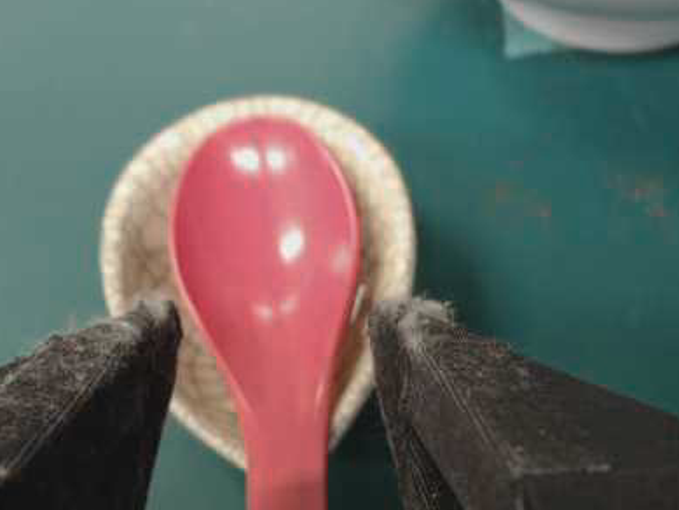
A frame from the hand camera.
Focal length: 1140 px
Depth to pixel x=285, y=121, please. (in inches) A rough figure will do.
Approximately 9 in.
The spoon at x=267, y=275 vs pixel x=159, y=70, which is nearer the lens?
The spoon at x=267, y=275 is the nearer one.
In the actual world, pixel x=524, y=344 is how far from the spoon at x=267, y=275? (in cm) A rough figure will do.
Estimated: 5 cm.
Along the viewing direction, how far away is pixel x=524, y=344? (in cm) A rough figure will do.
Roughly 23 cm from the viewpoint.
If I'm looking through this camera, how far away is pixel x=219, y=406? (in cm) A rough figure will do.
Its depth is about 21 cm.
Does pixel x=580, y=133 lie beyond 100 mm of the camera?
yes
